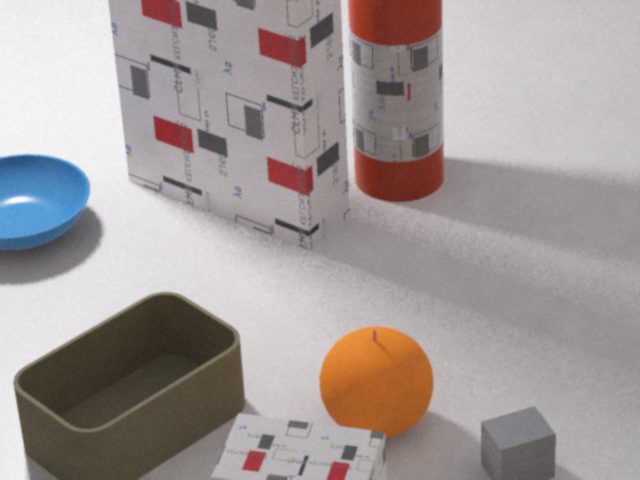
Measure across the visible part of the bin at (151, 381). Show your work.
Actual size ≈ 17.3 cm
Opposite edges: (27, 453), (237, 332)
Size in pixels = √((237 − 27)² + (453 − 332)²) = 242 px
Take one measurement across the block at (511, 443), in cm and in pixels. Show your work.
Actual size ≈ 5.1 cm
Opposite edges: (481, 443), (555, 443)
Size in pixels = 555 − 481 = 74 px
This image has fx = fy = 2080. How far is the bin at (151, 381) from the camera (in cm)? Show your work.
Distance from the camera = focal length × actual size / size in pixels = 2080 × 17.3 / 242 = 148.7 cm
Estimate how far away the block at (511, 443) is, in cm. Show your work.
Distance from the camera = focal length × actual size / size in pixels = 2080 × 5.1 / 74 = 143.4 cm
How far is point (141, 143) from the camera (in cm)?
173.7
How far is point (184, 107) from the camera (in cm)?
168.1
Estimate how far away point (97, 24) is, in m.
1.997
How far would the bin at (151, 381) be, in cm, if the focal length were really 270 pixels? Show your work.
Distance from the camera = focal length × actual size / size in pixels = 270 × 17.3 / 242 = 19.3 cm
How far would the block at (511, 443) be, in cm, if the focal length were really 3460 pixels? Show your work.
Distance from the camera = focal length × actual size / size in pixels = 3460 × 5.1 / 74 = 238.5 cm
